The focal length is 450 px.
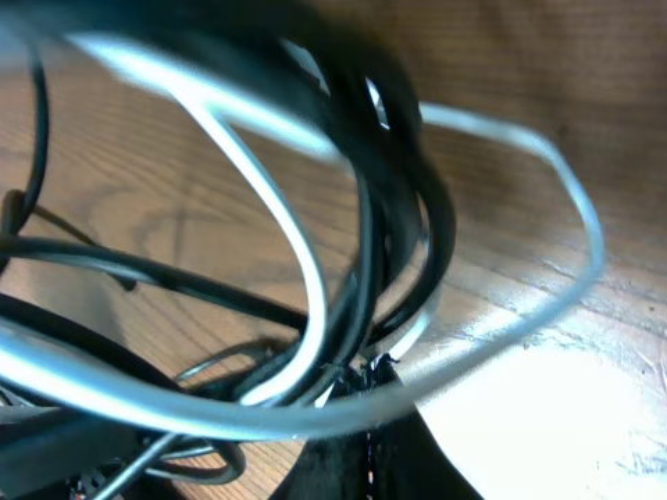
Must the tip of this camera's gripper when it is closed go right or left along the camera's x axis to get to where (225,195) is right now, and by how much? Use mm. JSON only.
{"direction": "left", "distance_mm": 66}

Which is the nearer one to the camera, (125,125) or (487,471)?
(487,471)

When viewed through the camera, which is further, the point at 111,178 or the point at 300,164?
the point at 111,178

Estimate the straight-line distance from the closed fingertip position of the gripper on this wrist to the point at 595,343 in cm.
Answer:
10.2

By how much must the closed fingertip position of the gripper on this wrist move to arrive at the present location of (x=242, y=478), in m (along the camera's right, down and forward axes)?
(-0.058, 0.104, 0.179)

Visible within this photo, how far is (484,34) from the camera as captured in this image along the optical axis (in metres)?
0.166

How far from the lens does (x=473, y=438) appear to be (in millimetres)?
180

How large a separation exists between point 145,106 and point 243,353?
18.3cm

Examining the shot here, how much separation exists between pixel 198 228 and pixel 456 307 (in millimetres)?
173

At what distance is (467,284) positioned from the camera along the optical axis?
17.7 cm

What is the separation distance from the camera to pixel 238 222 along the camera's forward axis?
26.0cm

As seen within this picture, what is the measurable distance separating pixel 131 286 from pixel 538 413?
0.950 ft

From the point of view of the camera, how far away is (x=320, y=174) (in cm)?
22.0

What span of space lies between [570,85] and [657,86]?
25mm

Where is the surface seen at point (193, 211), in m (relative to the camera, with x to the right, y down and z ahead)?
(-0.087, -0.024, 0.286)

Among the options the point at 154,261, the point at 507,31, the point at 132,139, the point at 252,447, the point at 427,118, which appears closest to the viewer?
the point at 507,31

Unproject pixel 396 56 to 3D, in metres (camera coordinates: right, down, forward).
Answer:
(0.027, -0.082, 0.190)

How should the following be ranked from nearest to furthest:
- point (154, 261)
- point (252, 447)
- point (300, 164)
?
1. point (300, 164)
2. point (252, 447)
3. point (154, 261)

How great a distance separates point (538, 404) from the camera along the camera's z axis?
16.3 cm

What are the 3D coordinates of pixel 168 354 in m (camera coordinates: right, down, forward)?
(-0.113, 0.072, 0.314)

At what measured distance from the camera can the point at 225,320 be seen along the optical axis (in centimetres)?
27.4

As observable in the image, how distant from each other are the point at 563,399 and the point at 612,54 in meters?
0.118

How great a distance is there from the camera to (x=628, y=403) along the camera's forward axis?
14.5 centimetres

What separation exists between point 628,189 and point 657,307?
0.039m

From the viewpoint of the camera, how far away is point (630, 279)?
14.2 cm

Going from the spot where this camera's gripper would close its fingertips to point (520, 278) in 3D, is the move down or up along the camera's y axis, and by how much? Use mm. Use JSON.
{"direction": "up", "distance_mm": 24}

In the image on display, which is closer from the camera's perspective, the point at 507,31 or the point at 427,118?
the point at 507,31
